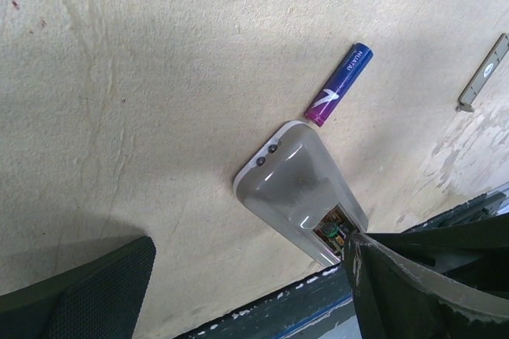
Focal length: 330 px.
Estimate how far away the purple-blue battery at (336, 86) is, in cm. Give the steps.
Physical size ≈ 4.2 cm
Endpoints: (312, 120), (366, 46)
Size in the image = sqrt((366 - 312)^2 + (120 - 46)^2) = 92 px
Distance = focal length * physical size / size in the image = 330 * 4.2 / 92 = 15.1 cm
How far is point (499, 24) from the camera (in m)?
0.23
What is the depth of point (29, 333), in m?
0.07
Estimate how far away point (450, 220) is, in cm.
42.1
